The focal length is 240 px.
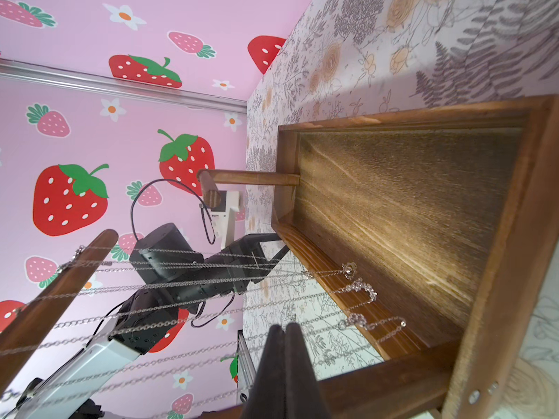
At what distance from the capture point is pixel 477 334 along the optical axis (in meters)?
0.103

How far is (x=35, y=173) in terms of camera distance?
2.069 ft

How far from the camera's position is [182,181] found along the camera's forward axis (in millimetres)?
754

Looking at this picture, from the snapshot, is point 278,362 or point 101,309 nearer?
point 278,362

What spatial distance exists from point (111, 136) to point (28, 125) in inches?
7.26

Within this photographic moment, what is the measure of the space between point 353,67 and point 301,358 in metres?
0.263

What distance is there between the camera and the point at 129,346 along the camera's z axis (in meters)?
0.356

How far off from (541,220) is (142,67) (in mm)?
753

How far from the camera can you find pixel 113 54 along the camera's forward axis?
0.542m

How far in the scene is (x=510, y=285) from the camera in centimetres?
10.2

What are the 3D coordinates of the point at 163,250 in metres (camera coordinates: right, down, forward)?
(-0.157, 0.052, 0.323)

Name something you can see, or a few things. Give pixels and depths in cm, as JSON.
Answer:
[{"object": "top bar", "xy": [35, 316], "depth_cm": 15.1}]

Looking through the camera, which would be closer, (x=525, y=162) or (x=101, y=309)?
(x=525, y=162)

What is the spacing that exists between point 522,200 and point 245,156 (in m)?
0.774

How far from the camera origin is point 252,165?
2.215ft

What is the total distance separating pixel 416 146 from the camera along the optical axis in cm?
17.4

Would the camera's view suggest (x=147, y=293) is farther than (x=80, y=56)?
No

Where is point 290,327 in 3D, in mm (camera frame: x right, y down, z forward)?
(4, 43, 93)
